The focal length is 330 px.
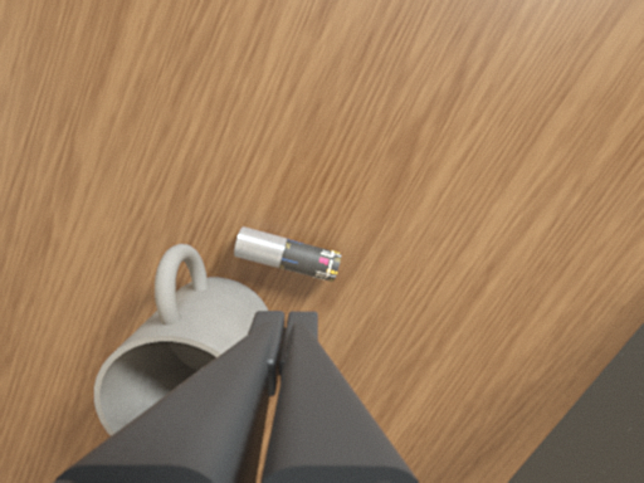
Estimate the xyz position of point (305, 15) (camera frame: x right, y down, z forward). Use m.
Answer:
(-0.010, -0.137, 0.200)

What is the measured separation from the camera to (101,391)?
0.574 feet

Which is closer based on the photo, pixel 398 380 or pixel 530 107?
pixel 530 107

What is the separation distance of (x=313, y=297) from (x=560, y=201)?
188 mm

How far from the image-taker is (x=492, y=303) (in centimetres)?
25.1

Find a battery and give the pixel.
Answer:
[287,254]

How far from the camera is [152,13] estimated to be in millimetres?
199

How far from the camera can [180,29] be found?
0.662 feet

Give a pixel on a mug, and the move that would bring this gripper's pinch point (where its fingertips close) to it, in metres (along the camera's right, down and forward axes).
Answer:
(172,362), offset (-0.101, 0.065, 0.145)

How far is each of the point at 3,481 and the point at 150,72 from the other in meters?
0.372

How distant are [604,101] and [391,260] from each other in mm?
172

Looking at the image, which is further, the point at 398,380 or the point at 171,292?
the point at 398,380

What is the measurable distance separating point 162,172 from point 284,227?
0.295 feet

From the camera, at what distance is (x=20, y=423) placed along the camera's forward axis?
275mm

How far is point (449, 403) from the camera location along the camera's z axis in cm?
27.4

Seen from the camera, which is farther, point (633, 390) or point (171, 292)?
point (633, 390)

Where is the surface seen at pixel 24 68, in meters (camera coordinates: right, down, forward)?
(-0.186, -0.108, 0.206)

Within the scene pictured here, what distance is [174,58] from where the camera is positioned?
206mm

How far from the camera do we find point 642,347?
1289 mm
